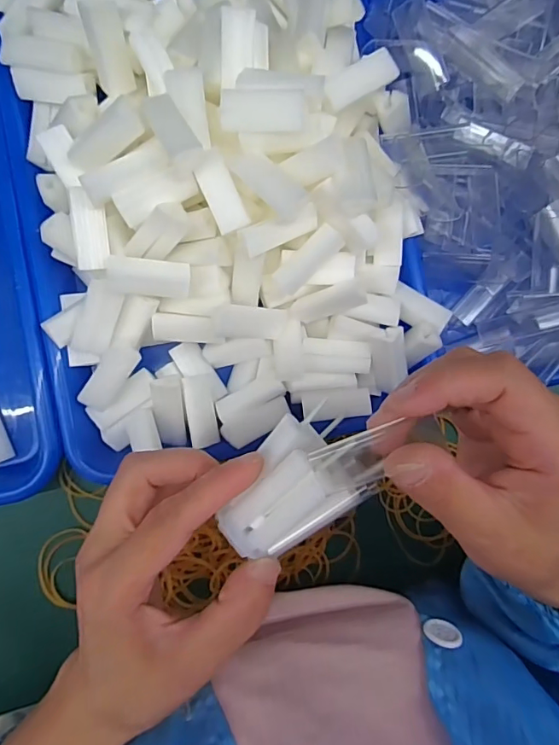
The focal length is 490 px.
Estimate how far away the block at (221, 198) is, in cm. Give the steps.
Edge pixels: (205, 154), (240, 229)
True span ≈ 4.5 cm
Span in the image = sqrt((240 - 205)^2 + (229 - 154)^2) = 83 px
Distance = focal length * true span / span in the image = 490 * 4.5 / 83 = 26.6 cm
